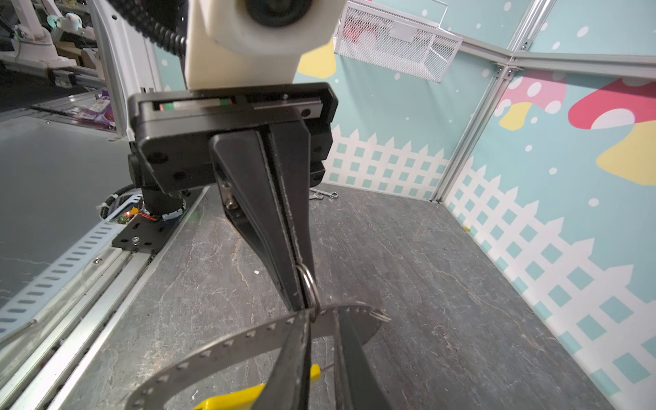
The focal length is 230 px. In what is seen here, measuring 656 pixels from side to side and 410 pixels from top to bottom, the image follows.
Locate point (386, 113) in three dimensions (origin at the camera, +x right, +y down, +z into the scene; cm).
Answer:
(19.4, -23.3, 69.2)

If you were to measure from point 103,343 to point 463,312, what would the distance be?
0.54 metres

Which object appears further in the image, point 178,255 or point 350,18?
point 350,18

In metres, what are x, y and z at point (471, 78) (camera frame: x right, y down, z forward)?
(0.426, -0.316, 0.655)

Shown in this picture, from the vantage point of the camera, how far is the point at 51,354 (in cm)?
25.4

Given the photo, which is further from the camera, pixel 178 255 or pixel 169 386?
pixel 178 255

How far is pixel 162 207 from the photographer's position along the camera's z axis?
409 mm

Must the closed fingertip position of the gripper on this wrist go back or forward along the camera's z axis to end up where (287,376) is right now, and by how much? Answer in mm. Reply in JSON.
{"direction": "back", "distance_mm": 32}

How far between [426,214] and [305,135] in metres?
0.66

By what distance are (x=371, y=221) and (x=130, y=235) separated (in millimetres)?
493

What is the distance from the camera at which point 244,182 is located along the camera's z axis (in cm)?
9.9

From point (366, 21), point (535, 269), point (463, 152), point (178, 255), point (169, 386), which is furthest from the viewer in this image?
point (463, 152)

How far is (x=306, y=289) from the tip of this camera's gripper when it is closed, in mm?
15

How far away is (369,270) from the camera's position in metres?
0.45

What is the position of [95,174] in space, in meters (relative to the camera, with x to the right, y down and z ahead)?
(-0.492, -0.044, 0.498)

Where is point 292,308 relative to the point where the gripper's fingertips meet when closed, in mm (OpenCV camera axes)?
(-12, -5, 5)

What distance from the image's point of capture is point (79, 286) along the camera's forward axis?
309 millimetres

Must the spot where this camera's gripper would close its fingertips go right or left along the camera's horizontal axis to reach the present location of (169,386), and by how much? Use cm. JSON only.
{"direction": "left", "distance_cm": 5.1}

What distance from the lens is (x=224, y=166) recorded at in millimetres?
98

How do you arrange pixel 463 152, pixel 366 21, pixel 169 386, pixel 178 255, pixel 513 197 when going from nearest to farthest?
pixel 169 386 → pixel 178 255 → pixel 366 21 → pixel 513 197 → pixel 463 152

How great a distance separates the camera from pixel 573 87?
1.611 feet

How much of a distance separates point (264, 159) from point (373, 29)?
0.51 m

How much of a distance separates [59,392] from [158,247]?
18.5 cm

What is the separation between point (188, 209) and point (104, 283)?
178 mm

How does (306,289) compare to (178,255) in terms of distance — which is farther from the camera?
(178,255)

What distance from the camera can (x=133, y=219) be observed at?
0.41 metres

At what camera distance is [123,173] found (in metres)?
0.52
